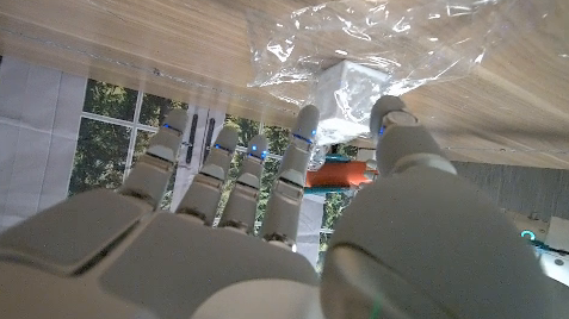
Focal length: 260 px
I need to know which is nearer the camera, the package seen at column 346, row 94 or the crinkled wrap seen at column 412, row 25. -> The crinkled wrap.
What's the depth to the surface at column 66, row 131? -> It's 60.1 cm away.
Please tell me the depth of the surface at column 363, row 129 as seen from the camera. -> The camera is 28.7 cm from the surface at column 363, row 129.
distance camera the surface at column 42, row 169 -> About 58.4 cm.
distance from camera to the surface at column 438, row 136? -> I'd estimate 53.5 cm.
